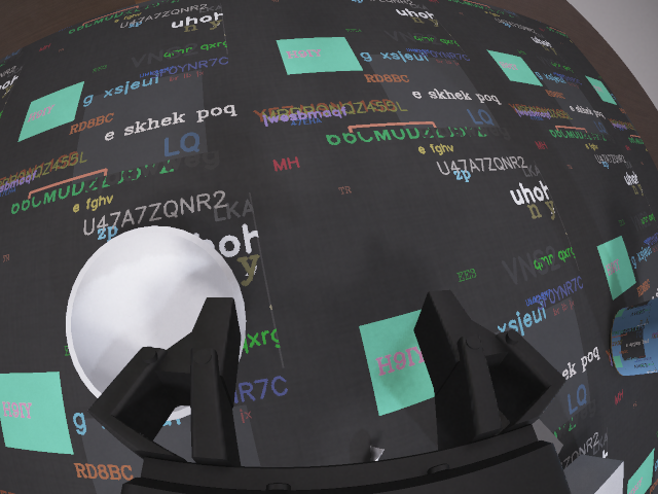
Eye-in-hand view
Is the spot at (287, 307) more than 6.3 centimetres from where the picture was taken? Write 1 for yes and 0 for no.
1
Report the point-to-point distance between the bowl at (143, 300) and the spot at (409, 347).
13.0 centimetres
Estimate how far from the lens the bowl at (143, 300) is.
13.1 centimetres
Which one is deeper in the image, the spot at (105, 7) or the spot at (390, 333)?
The spot at (105, 7)
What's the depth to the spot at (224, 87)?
18.5 centimetres
